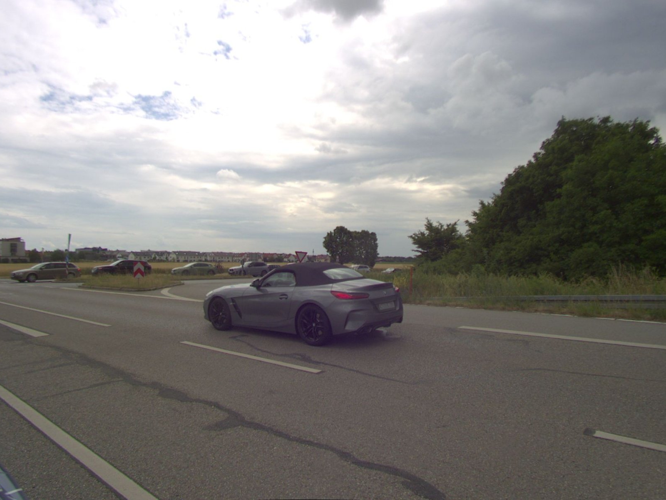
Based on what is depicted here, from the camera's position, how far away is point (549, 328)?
8018 mm

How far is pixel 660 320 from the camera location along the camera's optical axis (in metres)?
9.03

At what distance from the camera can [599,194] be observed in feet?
64.8

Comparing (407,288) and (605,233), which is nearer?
(407,288)

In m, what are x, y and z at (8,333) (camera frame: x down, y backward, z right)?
(1.71, -8.38, -6.84)

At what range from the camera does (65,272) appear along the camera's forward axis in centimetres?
2826

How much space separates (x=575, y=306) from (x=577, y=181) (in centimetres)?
1223

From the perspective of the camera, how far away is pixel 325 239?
7514 centimetres

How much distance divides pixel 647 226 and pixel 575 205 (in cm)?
343

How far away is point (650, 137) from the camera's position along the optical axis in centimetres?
2309

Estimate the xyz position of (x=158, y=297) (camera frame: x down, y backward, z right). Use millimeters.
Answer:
(1836, -16021, -6899)

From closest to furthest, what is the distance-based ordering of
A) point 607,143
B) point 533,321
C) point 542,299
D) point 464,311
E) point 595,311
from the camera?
point 464,311 < point 533,321 < point 595,311 < point 542,299 < point 607,143

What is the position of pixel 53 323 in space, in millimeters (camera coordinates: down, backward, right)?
(1738, -9807, -6839)

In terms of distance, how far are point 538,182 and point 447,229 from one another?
22.1 m

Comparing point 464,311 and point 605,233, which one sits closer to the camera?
point 464,311

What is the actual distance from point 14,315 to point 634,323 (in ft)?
51.0

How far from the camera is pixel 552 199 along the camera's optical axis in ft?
77.8

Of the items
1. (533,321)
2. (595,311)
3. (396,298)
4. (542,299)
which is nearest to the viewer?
(396,298)

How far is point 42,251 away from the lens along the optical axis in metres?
37.1

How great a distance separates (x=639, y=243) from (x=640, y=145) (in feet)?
22.2

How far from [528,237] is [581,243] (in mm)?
3028

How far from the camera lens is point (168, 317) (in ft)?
34.2

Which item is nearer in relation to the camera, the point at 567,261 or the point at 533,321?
the point at 533,321
